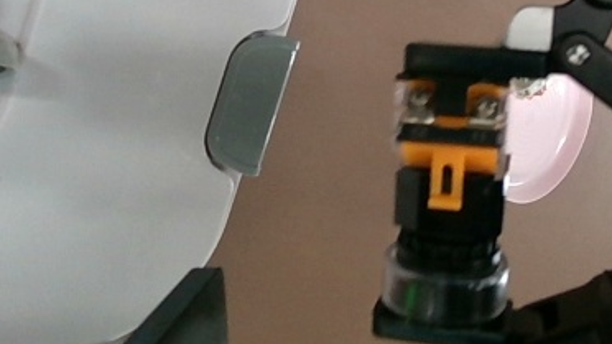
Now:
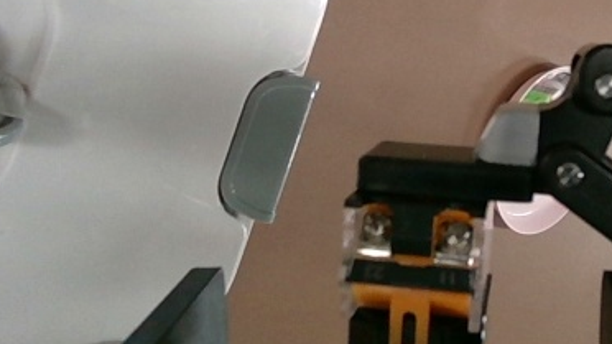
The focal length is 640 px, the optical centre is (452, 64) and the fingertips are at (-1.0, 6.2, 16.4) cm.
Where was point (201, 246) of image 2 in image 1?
[190, 197]
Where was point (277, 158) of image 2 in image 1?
[261, 114]
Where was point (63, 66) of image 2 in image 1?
[52, 24]
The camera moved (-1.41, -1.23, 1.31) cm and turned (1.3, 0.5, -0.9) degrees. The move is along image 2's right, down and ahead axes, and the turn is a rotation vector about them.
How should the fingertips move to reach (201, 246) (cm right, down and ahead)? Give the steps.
Match in image 1: (190, 197)
Lens distortion: small
Corrected for the turn = (190, 197) rotated by (-1.3, -0.5, 0.9) degrees = (180, 209)
Disparity in y = 209 - 246 = -37 px
Pixels from centre = 209 - 64 = 145 px
Depth = (focal length * move down - pixels from centre * move ahead) / disparity = (640 * (-1.23) - 145 * 1.31) / (-37) = (-787.2 - 189.95) / (-37) = -977.15 / (-37) = 26.4 cm
Right of the camera = (x - centre x) * depth / focal length = (201 - 452) * 26.4 / 640 = -10.4 cm
Down from the camera = (y - centre y) * depth / focal length = (246 - 64) * 26.4 / 640 = 7.5 cm
Offset = (right, down, depth) - fingertips = (-10.4, 7.5, 26.4) - (-1.0, 6.2, 16.4) = (-9.4, 1.3, 10.0) cm
Is that point where the fingertips would close? no
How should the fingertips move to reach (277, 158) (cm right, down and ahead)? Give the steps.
Match in image 1: (261, 114)
Lens distortion: small
Corrected for the turn = (261, 114) rotated by (-1.3, -0.5, 0.9) degrees = (254, 126)
Disparity in y = 126 - 158 = -32 px
Pixels from centre = 126 - 64 = 62 px
Depth = (focal length * move down - pixels from centre * move ahead) / disparity = (640 * (-1.23) - 62 * 1.31) / (-32) = (-787.2 - 81.22) / (-32) = -868.42 / (-32) = 27.1 cm
Right of the camera = (x - centre x) * depth / focal length = (277 - 452) * 27.1 / 640 = -7.4 cm
Down from the camera = (y - centre y) * depth / focal length = (158 - 64) * 27.1 / 640 = 4.0 cm
Offset = (right, down, depth) - fingertips = (-7.4, 4.0, 27.1) - (-1.0, 6.2, 16.4) = (-6.4, -2.2, 10.7) cm
Is that point where the fingertips would close? no
